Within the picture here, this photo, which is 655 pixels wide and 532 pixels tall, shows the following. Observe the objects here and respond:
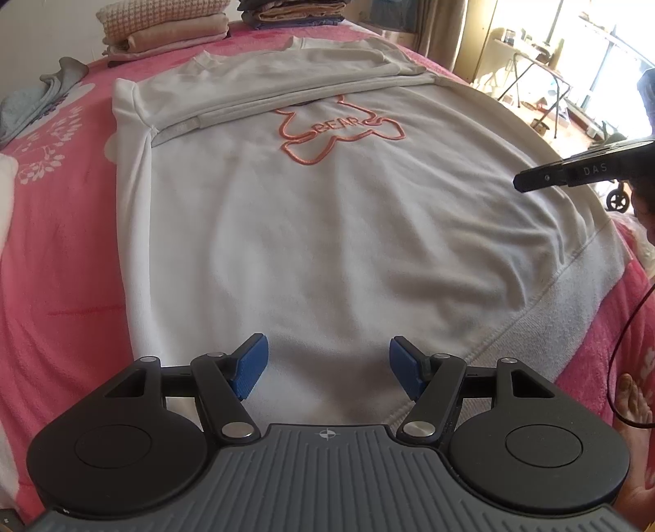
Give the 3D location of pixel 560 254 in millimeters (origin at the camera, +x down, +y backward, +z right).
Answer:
(-13, -220, 210)

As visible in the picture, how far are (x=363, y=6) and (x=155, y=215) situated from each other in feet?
6.078

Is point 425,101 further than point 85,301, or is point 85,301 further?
point 425,101

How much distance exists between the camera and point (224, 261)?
7.41 inches

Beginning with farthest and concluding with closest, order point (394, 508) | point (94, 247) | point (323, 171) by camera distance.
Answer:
point (323, 171), point (94, 247), point (394, 508)

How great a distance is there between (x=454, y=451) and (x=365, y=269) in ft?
0.479

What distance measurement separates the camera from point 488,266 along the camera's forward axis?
0.674ft

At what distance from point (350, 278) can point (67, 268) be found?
212 millimetres

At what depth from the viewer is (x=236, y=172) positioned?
0.241m

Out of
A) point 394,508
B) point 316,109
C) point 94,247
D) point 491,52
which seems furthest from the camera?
point 491,52

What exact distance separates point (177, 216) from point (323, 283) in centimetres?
12.1

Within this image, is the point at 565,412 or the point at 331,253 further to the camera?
the point at 331,253

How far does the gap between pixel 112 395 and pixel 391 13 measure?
6.019 feet

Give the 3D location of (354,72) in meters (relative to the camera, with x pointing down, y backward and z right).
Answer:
(-0.262, -0.349, 0.035)

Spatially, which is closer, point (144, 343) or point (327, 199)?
point (144, 343)

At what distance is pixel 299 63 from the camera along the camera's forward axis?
1.228ft

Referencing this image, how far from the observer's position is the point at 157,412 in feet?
0.205

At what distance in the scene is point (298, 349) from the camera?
0.532 feet

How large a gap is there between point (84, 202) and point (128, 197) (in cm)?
7.2

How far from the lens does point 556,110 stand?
4.400 feet

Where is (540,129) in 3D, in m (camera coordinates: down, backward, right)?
(-0.949, -1.557, 1.442)

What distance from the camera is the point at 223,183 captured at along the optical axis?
0.231 metres

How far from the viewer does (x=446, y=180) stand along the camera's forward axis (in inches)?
10.14
